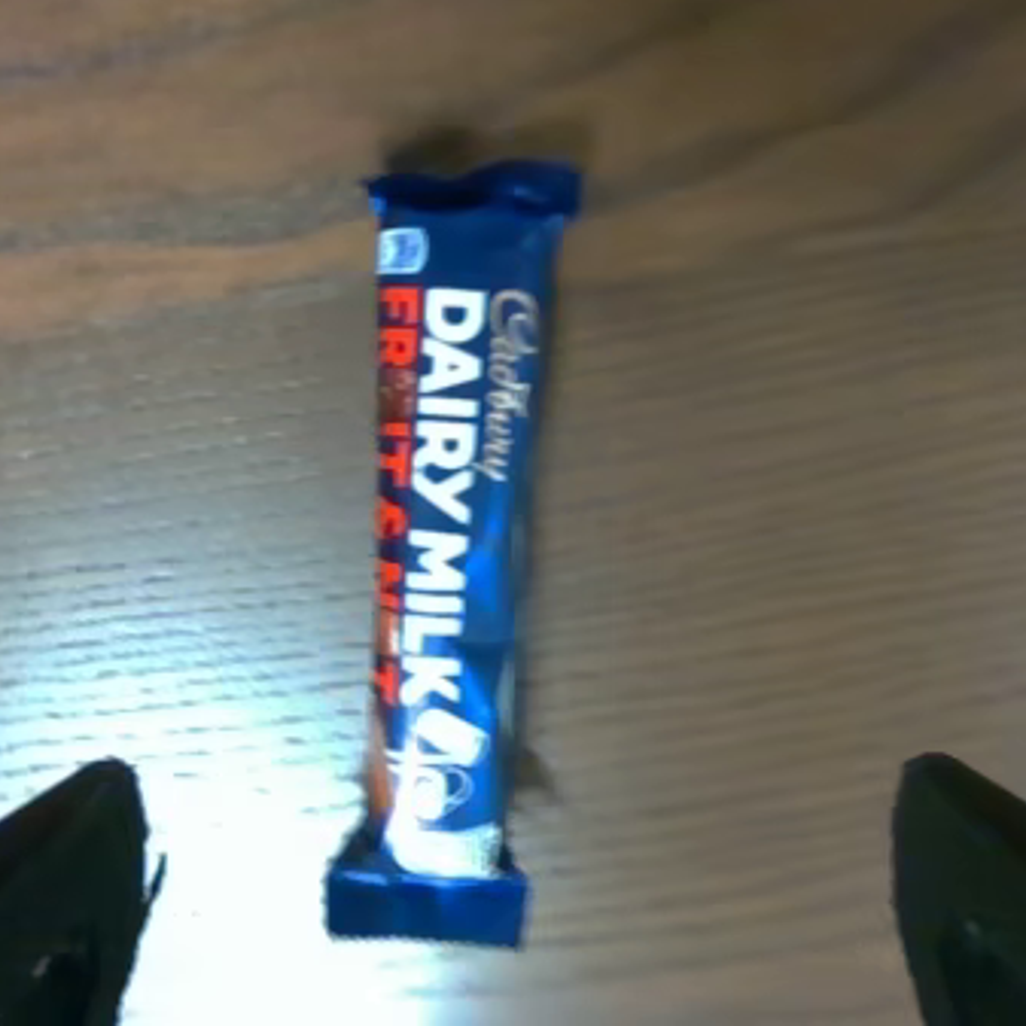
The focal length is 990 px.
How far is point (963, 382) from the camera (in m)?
0.194
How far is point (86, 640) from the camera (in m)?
0.201
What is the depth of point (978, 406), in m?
0.195
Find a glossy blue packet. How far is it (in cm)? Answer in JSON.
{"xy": [424, 884], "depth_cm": 18.4}
